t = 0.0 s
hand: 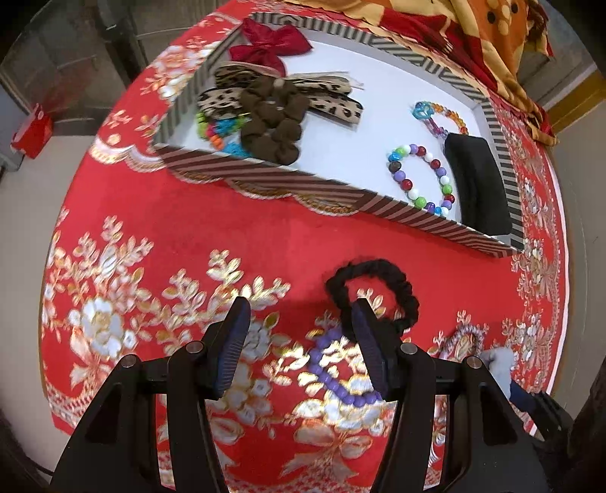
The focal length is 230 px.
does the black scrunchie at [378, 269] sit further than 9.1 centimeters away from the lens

Yes.

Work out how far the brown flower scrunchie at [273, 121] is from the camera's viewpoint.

About 14.2 centimeters.

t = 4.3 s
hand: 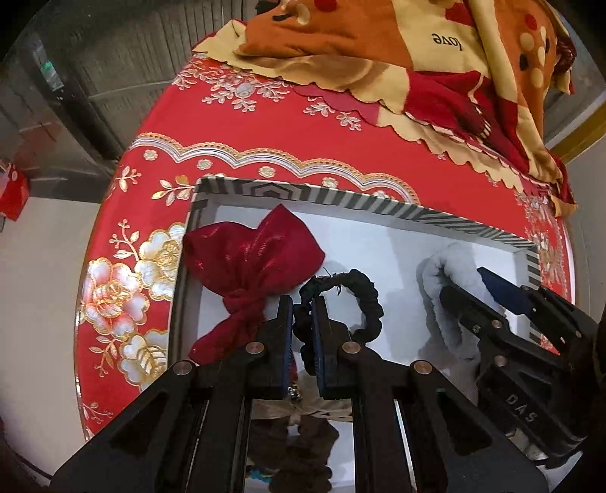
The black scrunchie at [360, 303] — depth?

About 15.1 centimeters.

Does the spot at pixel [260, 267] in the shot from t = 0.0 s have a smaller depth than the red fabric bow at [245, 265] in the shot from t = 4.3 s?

No.

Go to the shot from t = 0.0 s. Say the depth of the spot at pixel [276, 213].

About 16.2 centimeters.

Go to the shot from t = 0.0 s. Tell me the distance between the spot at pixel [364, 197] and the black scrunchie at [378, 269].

About 5.0 centimeters.

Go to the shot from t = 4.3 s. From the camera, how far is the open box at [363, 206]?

About 14.7 centimeters.

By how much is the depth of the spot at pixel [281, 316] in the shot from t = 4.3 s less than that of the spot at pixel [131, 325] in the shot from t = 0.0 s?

3.4 centimeters.

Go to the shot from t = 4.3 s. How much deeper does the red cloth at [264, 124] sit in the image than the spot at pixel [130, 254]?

About 4.9 centimeters.

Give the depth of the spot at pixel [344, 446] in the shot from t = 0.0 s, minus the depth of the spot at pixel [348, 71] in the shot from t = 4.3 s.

-6.3 centimeters.

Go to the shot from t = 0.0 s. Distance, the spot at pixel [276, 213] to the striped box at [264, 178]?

About 2.7 centimeters.

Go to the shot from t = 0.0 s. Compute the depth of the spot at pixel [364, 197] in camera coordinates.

About 14.2 centimeters.

